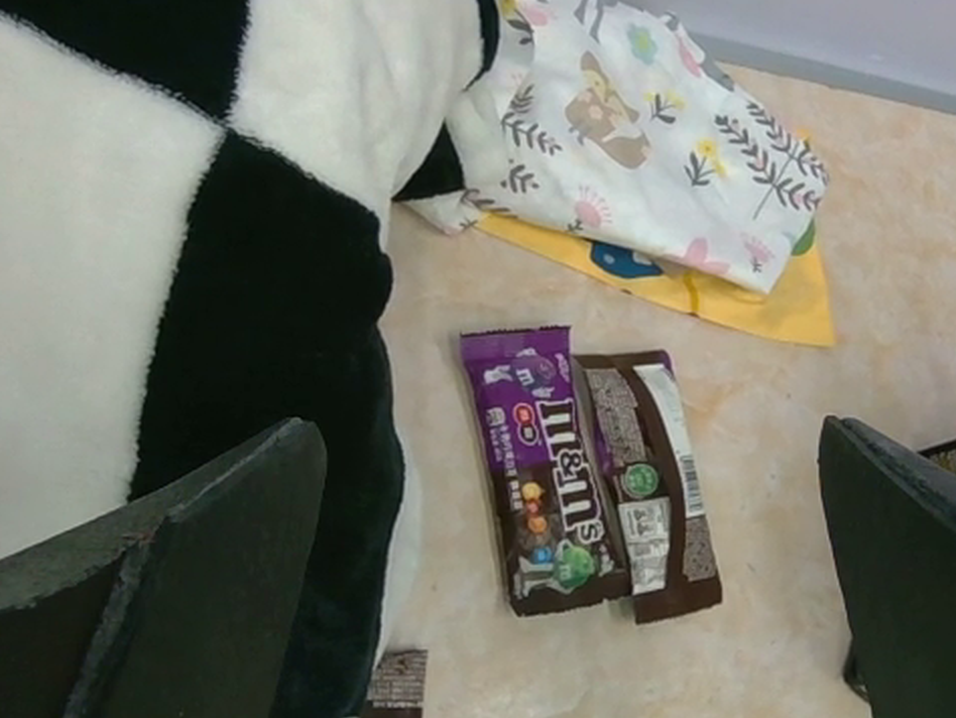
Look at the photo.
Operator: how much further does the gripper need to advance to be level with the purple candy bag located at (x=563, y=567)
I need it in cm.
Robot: 9.8 centimeters
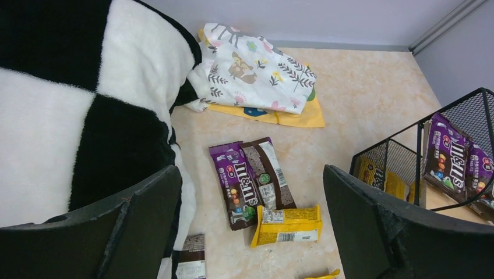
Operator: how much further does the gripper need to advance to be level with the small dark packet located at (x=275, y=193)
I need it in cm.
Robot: 12.0 centimeters
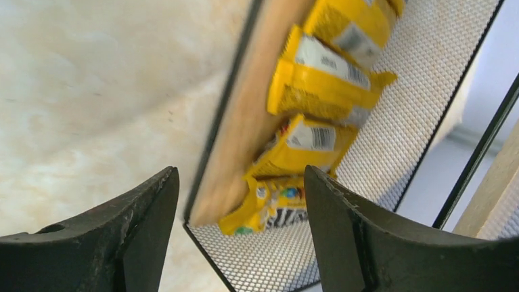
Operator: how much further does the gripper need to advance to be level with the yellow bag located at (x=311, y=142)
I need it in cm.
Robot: 6.7 centimeters
